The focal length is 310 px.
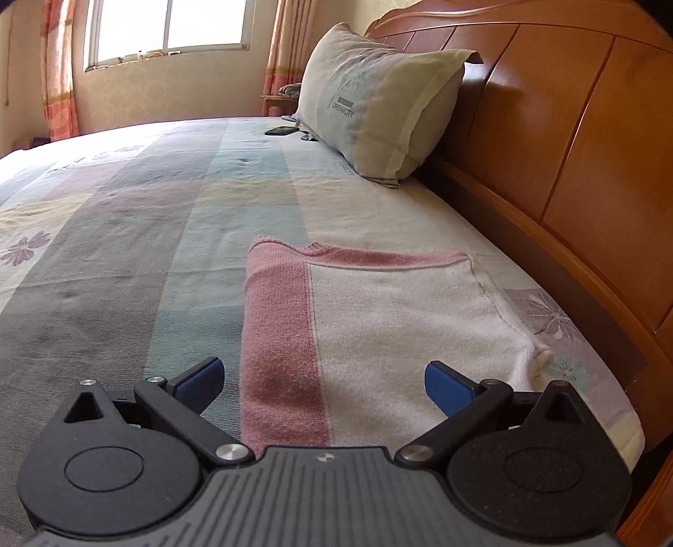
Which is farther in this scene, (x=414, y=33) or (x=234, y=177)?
(x=414, y=33)

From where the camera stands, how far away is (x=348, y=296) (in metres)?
0.26

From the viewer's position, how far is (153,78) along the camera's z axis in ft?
5.58

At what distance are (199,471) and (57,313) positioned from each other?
31.0cm

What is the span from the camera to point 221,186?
505 millimetres

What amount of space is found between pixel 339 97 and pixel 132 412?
0.84 metres

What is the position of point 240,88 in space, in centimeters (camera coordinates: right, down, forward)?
(-61.4, -144.0, 191.0)

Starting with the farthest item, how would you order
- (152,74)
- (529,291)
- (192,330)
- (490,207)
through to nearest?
1. (152,74)
2. (490,207)
3. (529,291)
4. (192,330)

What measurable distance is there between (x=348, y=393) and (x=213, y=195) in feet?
1.31

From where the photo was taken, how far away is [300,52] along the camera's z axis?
174.3 cm

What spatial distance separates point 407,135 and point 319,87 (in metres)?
0.38

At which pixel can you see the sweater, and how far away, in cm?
[378, 328], 23.9 cm

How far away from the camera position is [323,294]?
26.0cm

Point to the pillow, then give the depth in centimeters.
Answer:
(378,105), 62.9 centimeters

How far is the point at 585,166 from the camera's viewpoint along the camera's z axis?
328mm

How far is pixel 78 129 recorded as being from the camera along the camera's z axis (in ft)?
5.54

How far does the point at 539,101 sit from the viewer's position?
1.295 feet

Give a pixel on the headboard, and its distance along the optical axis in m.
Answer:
(567,147), 0.355 m

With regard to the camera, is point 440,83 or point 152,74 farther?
point 152,74

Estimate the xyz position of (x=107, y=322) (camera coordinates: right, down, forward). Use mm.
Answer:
(-202, 32, 242)
